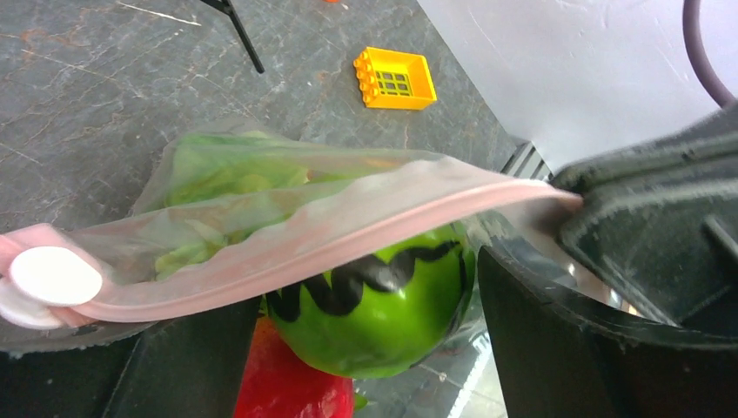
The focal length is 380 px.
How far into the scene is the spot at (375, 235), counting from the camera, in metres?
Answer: 0.078 metres
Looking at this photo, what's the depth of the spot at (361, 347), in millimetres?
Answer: 114 millimetres
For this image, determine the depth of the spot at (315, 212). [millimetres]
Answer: 89 millimetres
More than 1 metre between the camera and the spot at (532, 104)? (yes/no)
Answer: no
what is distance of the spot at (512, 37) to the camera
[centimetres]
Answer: 57.9 centimetres
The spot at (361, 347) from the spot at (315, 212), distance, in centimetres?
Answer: 4.9 centimetres
